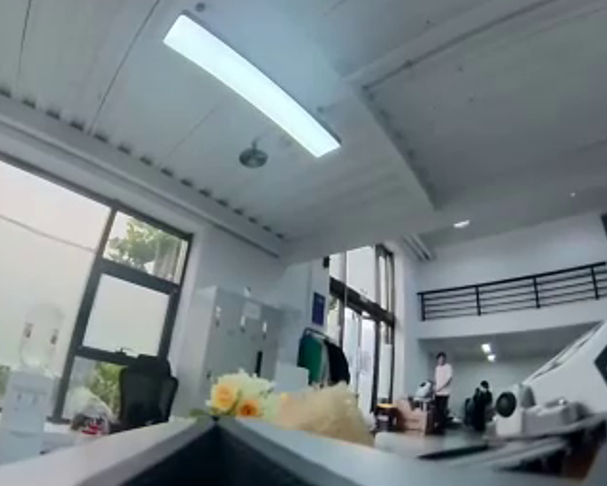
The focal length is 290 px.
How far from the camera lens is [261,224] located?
3540 mm

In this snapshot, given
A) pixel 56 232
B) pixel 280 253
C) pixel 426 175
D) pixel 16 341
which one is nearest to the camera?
pixel 16 341

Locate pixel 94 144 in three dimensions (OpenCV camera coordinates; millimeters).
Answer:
(-1793, -954, 2098)

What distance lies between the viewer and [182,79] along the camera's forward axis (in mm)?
1772

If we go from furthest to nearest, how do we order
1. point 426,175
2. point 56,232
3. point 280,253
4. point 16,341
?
point 280,253
point 426,175
point 56,232
point 16,341

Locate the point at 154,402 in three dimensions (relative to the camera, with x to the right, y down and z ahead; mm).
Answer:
(-1124, 1277, 1856)

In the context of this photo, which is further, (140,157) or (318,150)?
(140,157)

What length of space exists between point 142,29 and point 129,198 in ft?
5.239

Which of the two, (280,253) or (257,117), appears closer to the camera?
(257,117)

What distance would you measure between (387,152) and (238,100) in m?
1.181

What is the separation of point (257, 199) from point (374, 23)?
1.978 metres

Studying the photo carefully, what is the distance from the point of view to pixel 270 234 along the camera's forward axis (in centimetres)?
367.8

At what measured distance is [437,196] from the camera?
292.1cm

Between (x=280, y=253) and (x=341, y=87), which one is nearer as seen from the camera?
(x=341, y=87)

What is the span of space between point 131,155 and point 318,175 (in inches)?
69.93

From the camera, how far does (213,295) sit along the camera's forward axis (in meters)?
2.377

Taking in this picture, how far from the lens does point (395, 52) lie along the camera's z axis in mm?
1685

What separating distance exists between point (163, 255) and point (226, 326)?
3.584 feet

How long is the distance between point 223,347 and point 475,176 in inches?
107.70

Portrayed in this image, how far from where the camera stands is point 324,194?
2982mm

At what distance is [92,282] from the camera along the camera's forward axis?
2.115 meters

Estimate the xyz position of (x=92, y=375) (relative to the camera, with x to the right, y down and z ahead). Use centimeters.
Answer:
(-175.4, 114.8, 186.7)

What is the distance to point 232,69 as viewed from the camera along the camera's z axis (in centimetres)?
136.5
